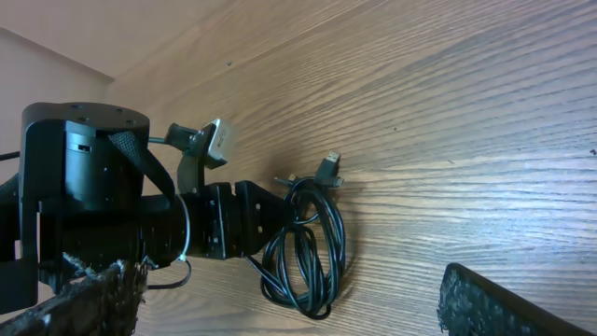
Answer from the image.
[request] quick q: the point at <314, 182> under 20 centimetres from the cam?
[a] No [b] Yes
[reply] a
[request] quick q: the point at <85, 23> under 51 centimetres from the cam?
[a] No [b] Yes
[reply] a
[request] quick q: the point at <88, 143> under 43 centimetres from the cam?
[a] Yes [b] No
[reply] a
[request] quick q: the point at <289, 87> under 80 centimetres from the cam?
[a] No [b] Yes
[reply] b
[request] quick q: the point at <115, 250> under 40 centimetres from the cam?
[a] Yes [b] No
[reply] a
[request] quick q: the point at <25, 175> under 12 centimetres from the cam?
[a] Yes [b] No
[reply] b
